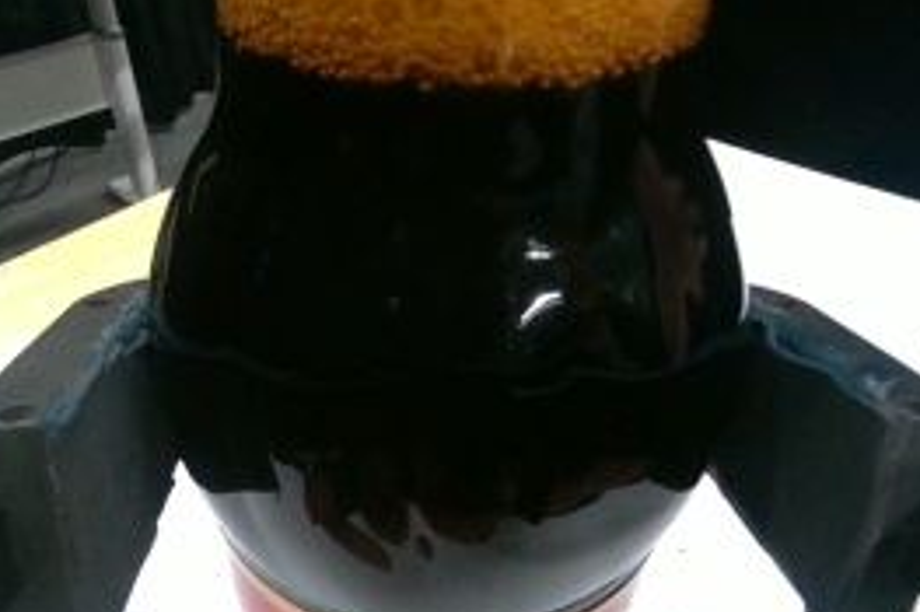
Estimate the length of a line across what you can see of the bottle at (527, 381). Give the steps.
Actual size: about 6.5 cm
Edge pixels: (159, 381), (732, 381)
Size in pixels = 732 - 159 = 573 px
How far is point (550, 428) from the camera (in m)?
0.071
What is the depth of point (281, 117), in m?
0.071
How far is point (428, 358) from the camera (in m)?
0.068
